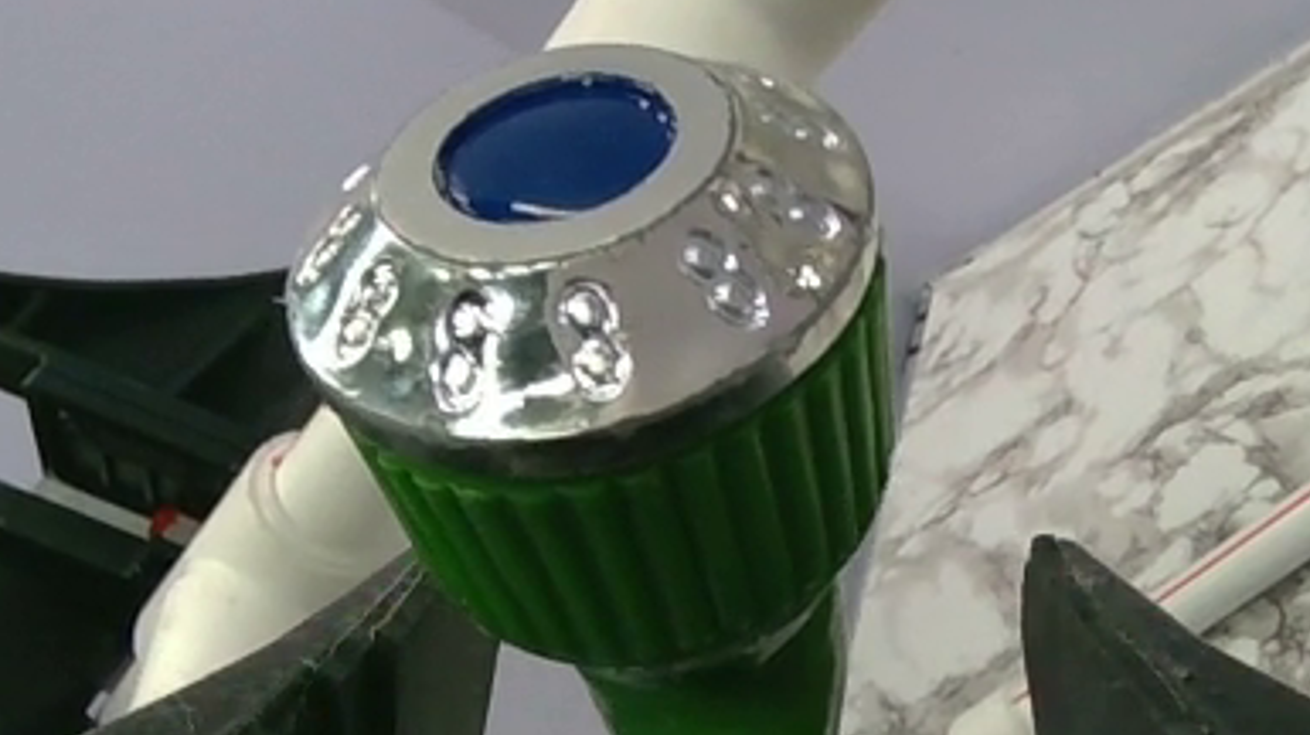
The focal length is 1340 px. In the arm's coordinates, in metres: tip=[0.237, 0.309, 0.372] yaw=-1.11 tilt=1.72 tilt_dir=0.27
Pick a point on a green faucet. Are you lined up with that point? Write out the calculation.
Green faucet: pixel (627, 515)
Going straight down, the gripper lands: below the image
Offset right in the image ≈ 0.030 m
Offset up in the image ≈ -0.039 m (measured in the arm's xy plane; from this camera angle, the point appears above the landing spot)
Image right, in the arm's axes = (cos(yaw), sin(yaw)) = (cos(-1.11), sin(-1.11)) = (0.445, -0.896)
Image up, in the arm's axes = (-sin(yaw), cos(yaw)) = (0.896, 0.445)
Move = offset right * image right + offset up * image up = 0.030 * (0.445, -0.896) + (-0.039) * (0.896, 0.445) = (-0.022, -0.044) m
Goal = tip + move = (0.237, 0.309) + (-0.022, -0.044) = (0.215, 0.265) m
Length of the move = sqrt((-0.022)^2 + (-0.044)^2) = 0.049 m
Lined up (within 0.02 m)? 0.049 >= 0.02, so no
